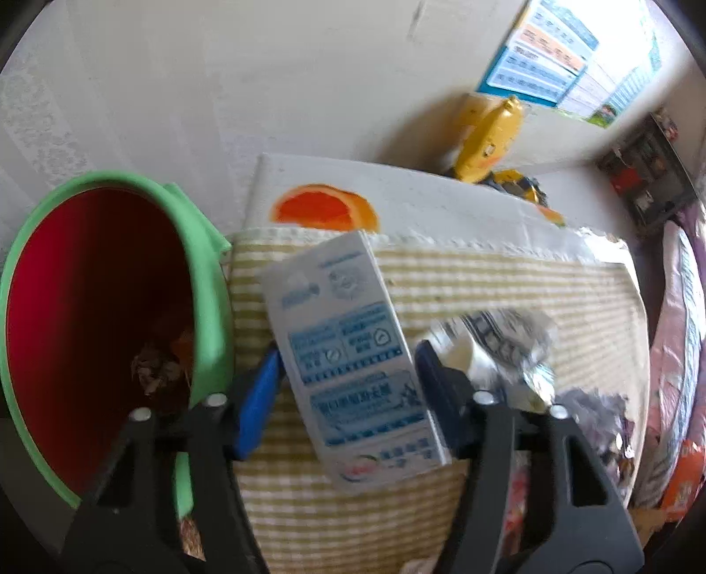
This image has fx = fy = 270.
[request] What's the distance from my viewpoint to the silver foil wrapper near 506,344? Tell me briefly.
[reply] Roughly 0.132 meters from the viewpoint.
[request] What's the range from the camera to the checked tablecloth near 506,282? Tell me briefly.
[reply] 0.184 meters, roughly.
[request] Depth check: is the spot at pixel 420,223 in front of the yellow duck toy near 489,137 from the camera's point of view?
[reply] Yes
